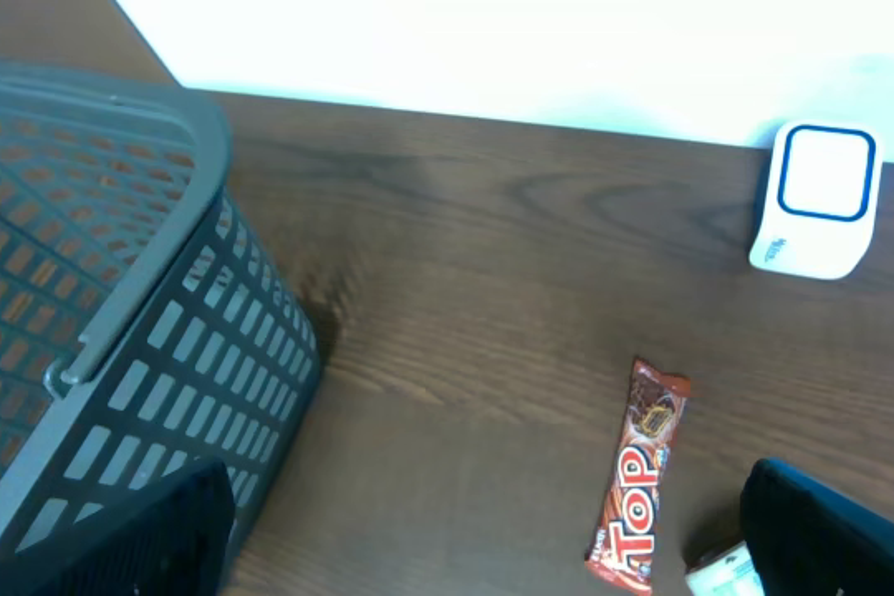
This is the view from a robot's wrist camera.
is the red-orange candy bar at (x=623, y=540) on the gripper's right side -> Yep.
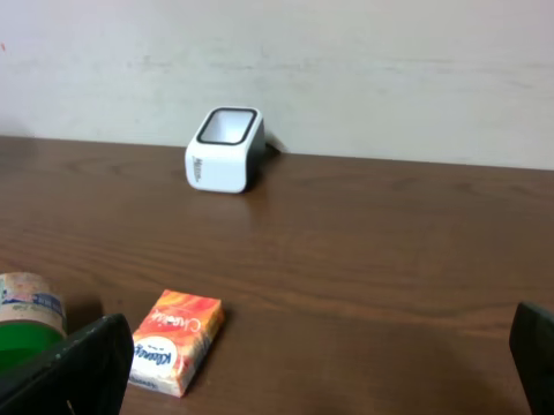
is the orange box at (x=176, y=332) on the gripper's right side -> Nope.
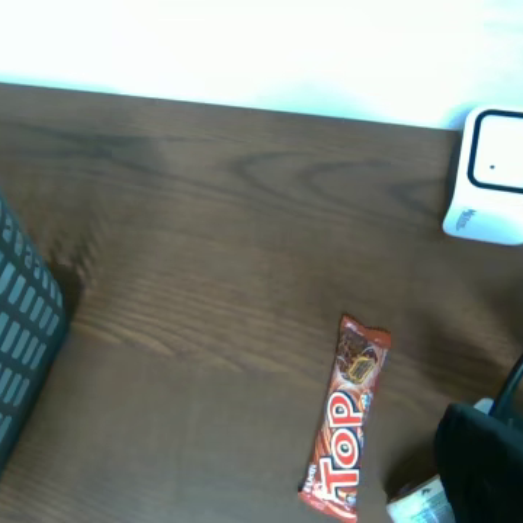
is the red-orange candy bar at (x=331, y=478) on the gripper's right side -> Yep.
